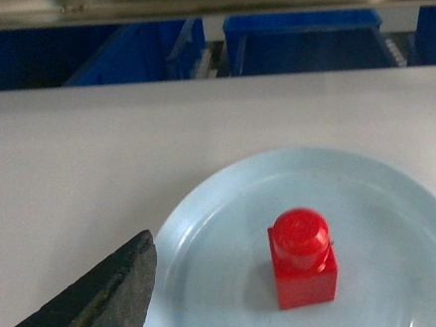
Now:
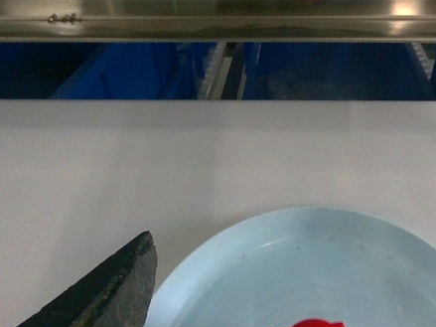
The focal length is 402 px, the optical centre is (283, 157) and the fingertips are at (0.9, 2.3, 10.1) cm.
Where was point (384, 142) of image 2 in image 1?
[356, 101]
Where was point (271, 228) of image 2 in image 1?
[262, 166]
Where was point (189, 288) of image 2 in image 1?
[194, 218]
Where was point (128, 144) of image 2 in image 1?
[131, 118]
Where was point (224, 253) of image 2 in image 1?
[223, 189]
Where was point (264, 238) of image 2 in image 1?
[257, 175]
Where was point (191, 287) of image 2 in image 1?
[195, 217]
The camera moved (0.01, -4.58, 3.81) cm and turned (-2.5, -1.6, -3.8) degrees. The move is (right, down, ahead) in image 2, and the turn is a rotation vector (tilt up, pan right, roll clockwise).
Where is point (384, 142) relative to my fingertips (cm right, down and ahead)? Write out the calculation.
In image 1: (356, 101)
Lens distortion: small
With the camera's turn undone = (356, 101) rotated by (2.5, 1.6, 3.8) degrees = (372, 88)
Disparity in y = 88 - 142 = -54 px
Pixels from centre = 88 - 157 = -69 px
Depth = (focal length * move down - pixels from centre * move ahead) / disparity = (402 * (-4.58) - (-69) * 3.81) / (-54) = (-1841.16 - (-262.89)) / (-54) = -1578.27 / (-54) = 29.2 cm
Right of the camera = (x - centre x) * depth / focal length = (384 - 283) * 29.2 / 402 = 7.3 cm
Down from the camera = (y - centre y) * depth / focal length = (142 - 157) * 29.2 / 402 = -1.1 cm
Offset = (right, down, depth) - fingertips = (7.3, -1.1, 29.2) - (0.9, 2.3, 10.1) = (6.4, -3.4, 19.1) cm
Is that point where the fingertips would close? no
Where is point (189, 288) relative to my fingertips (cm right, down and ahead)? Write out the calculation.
In image 1: (194, 218)
Lens distortion: small
With the camera's turn undone = (194, 218) rotated by (2.5, 1.6, 3.8) degrees = (203, 194)
Disparity in y = 194 - 288 = -94 px
Pixels from centre = 194 - 157 = 37 px
Depth = (focal length * move down - pixels from centre * move ahead) / disparity = (402 * (-4.58) - 37 * 3.81) / (-94) = (-1841.16 - 140.97) / (-94) = -1982.13 / (-94) = 21.1 cm
Right of the camera = (x - centre x) * depth / focal length = (189 - 283) * 21.1 / 402 = -4.9 cm
Down from the camera = (y - centre y) * depth / focal length = (288 - 157) * 21.1 / 402 = 6.9 cm
Offset = (right, down, depth) - fingertips = (-4.9, 6.9, 21.1) - (0.9, 2.3, 10.1) = (-5.8, 4.6, 11.0) cm
Is that point where the fingertips would close? no
